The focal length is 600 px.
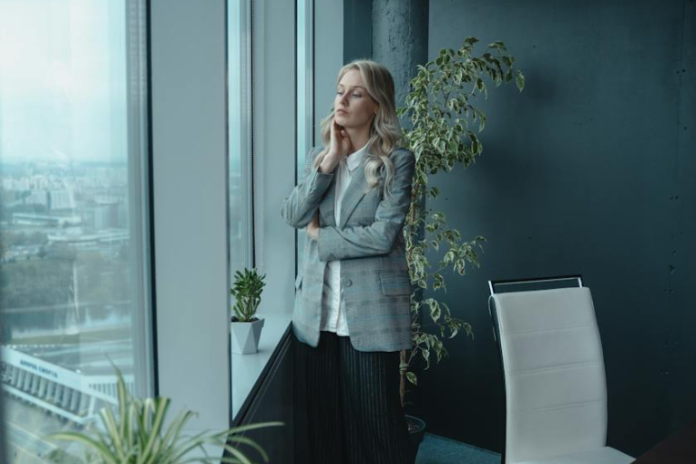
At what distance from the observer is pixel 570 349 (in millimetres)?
2148

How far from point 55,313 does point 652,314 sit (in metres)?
2.97

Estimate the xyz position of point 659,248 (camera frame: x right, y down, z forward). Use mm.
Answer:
(1555, 85, 3068)

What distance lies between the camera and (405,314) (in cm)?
231

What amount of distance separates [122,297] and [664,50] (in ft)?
9.44

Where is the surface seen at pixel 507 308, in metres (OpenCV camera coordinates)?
(0.55, 0.26, 2.07)

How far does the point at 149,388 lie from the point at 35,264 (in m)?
0.66

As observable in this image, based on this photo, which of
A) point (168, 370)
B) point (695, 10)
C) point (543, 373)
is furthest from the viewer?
point (695, 10)

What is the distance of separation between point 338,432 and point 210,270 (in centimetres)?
118

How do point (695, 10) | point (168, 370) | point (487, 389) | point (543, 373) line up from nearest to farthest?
point (168, 370)
point (543, 373)
point (695, 10)
point (487, 389)

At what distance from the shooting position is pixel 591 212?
323 centimetres

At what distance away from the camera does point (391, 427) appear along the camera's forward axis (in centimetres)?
226

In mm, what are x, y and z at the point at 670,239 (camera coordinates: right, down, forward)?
(1598, 39, 3041)

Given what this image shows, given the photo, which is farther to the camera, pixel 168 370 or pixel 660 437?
pixel 660 437

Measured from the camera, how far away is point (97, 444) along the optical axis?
575mm

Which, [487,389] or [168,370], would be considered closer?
[168,370]

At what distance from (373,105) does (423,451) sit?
7.08 ft

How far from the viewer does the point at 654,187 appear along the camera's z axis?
3.07 m

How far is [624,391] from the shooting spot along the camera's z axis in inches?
125

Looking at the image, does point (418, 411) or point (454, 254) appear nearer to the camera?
point (454, 254)

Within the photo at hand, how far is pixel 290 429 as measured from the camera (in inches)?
103

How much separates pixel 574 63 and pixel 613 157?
536mm

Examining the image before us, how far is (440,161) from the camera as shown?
10.4 feet
